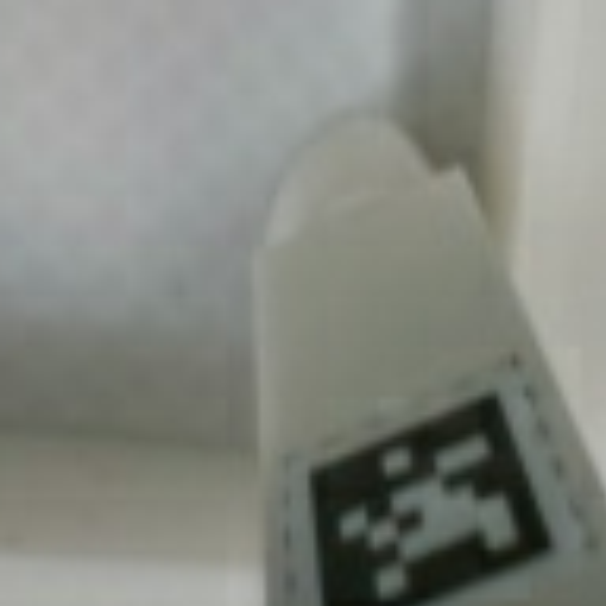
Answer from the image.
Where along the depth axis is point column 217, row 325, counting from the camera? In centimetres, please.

Roughly 17.3 cm.

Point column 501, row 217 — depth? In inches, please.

Roughly 6.1 in.

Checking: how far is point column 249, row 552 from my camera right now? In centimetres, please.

Roughly 15.9 cm.

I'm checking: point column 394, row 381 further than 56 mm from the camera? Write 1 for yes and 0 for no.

1

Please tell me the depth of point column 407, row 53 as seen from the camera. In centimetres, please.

Roughly 16.7 cm.

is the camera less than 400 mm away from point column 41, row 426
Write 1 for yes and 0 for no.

1

